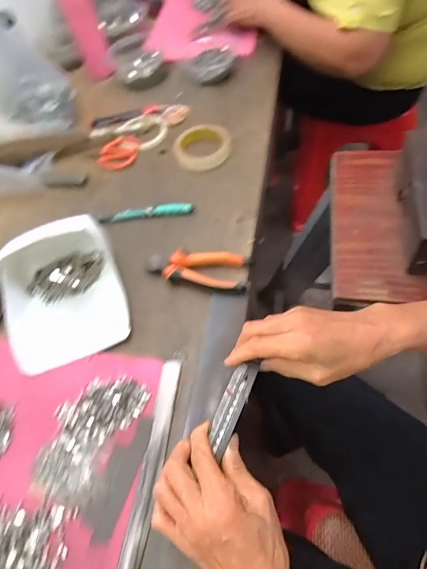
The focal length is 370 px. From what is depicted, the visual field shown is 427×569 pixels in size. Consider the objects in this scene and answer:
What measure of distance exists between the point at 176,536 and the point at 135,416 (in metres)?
0.14

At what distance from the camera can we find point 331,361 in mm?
322

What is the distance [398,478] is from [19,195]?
0.76 m

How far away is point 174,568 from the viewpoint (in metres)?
0.36

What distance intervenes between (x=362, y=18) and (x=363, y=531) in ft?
2.74

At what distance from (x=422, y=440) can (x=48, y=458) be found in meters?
0.50

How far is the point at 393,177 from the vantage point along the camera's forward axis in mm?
607

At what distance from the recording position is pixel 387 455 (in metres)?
0.56

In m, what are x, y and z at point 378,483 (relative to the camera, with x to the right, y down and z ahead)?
(0.235, 0.283, 0.544)

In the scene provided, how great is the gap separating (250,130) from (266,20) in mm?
303

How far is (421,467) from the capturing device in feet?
1.76

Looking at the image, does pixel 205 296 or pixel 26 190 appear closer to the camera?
pixel 205 296

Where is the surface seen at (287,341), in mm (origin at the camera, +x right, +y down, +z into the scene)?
(64, 50, 325)

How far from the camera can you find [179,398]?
0.43 metres

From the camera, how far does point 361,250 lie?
1.791 ft

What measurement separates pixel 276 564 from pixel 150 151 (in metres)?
0.62

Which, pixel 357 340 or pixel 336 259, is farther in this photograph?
pixel 336 259

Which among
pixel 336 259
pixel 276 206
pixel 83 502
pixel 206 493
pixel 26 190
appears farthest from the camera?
pixel 276 206

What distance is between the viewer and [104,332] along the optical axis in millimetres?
478

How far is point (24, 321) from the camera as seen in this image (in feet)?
1.61

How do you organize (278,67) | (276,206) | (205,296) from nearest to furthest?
(205,296), (278,67), (276,206)

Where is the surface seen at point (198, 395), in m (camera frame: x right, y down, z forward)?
(-0.017, 0.128, 0.430)

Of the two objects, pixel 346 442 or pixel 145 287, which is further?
pixel 346 442
